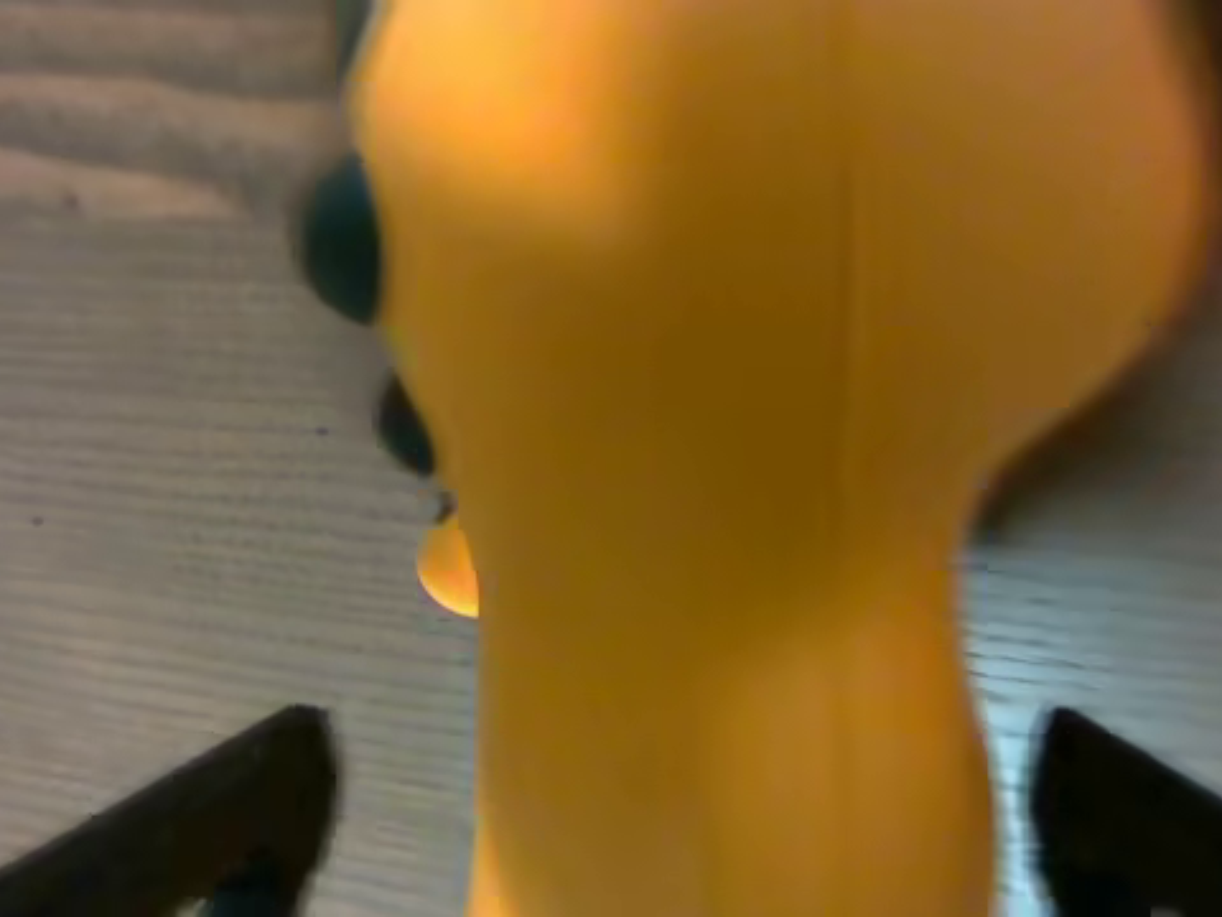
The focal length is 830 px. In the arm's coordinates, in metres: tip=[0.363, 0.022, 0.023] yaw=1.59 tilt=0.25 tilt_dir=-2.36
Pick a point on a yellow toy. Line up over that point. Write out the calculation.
Yellow toy: pixel (726, 398)
Spot straight below the gripper: (661, 753)
Offset right in the picture ≈ 0.010 m
Offset up in the picture ≈ 0.047 m
Picture right, in the arm's axes = (cos(yaw), sin(yaw)) = (cos(1.59), sin(1.59)) = (-0.019, 1.000)
Picture up, in the arm's axes = (-sin(yaw), cos(yaw)) = (-1.000, -0.019)
Move = offset right × picture right + offset up × picture up = 0.010 × (-0.019, 1.000) + 0.047 × (-1.000, -0.019) = (-0.047, 0.009) m
Goal = tip + move = (0.363, 0.022) + (-0.047, 0.009) = (0.316, 0.031) m
Distance to move = √((-0.047)² + 0.009²) = 0.048 m
Lined up to begin with (within 0.02 m)? 0.048 ≥ 0.02, so no
